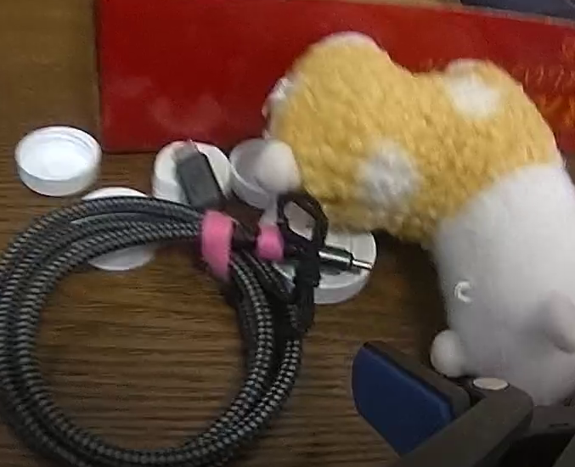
* **lens-to-point at (399, 256) distance:** 22.4 cm.
* **depth at the point at (108, 120):** 22.1 cm.
* **the point at (471, 369) distance from viewpoint:** 18.2 cm.
* **direct distance the point at (399, 256)–the point at (471, 369):** 5.5 cm.
* **the point at (67, 213) camera depth:** 18.1 cm.
* **depth offset the point at (23, 57) relative to the point at (80, 423):** 11.1 cm.
* **measured depth of the point at (94, 372):** 17.3 cm.
